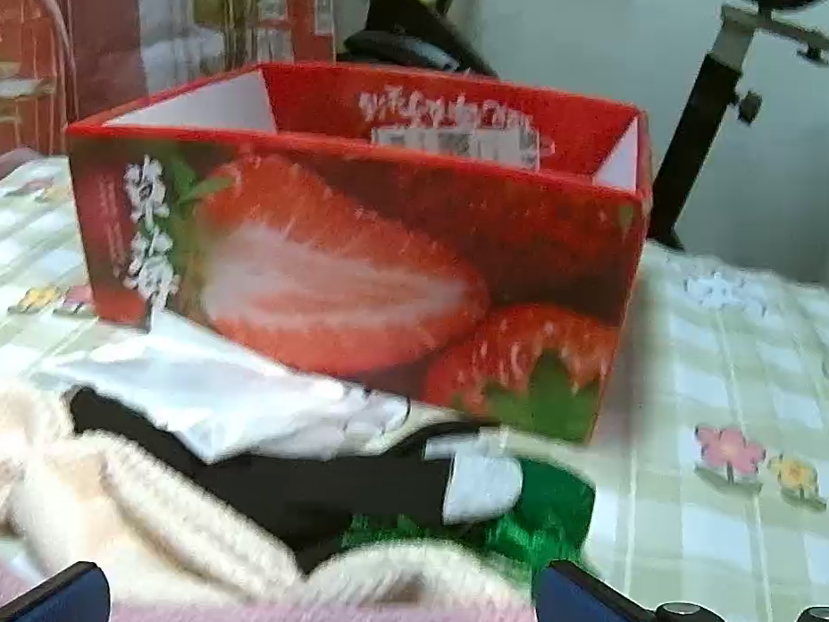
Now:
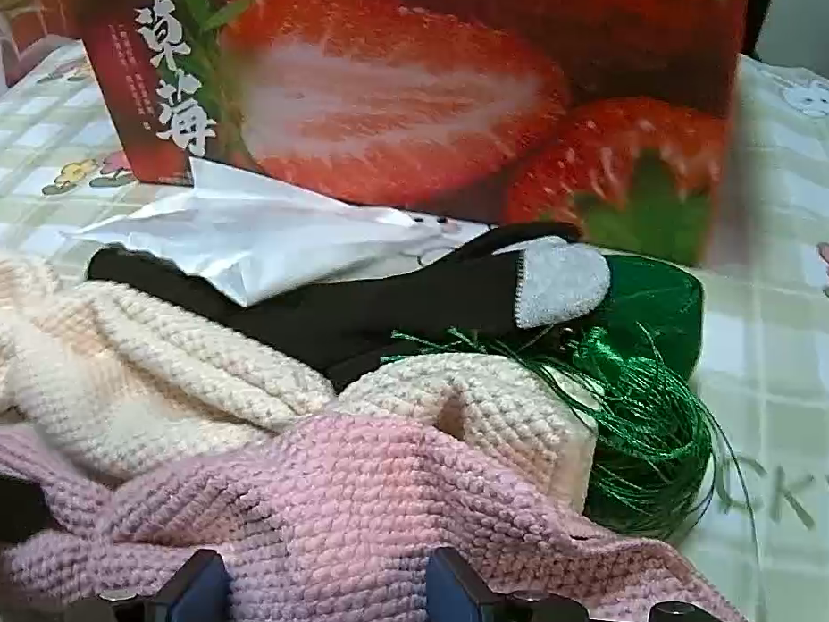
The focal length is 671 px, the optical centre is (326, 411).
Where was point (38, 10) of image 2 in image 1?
[16, 121]
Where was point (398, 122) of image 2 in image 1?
[341, 307]
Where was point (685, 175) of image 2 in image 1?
[579, 372]
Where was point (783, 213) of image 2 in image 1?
[668, 399]
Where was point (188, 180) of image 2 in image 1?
[145, 326]
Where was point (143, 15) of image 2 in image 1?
[132, 172]
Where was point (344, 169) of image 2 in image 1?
[287, 339]
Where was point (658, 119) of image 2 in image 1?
[562, 324]
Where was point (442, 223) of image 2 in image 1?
[367, 395]
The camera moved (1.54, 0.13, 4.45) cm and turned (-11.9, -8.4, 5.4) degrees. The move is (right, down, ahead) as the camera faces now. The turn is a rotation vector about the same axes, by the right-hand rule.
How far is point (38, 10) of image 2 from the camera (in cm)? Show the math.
Same point in image 1: (16, 121)
Lens distortion: too large to triangulate
Depth by eye: about 61.5 cm
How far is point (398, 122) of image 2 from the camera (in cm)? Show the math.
Same point in image 1: (341, 307)
Lens distortion: too large to triangulate
Depth by eye: about 26.3 cm
